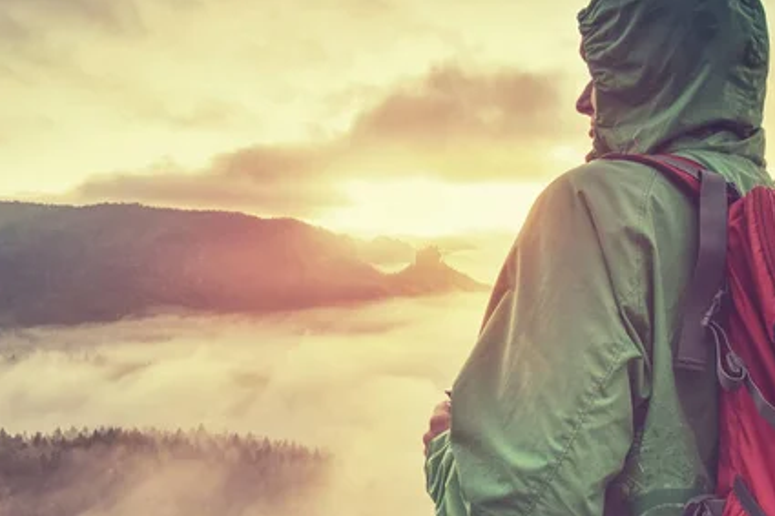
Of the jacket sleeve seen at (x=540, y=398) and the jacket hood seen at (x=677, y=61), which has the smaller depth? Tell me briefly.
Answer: The jacket sleeve, by the look of it.
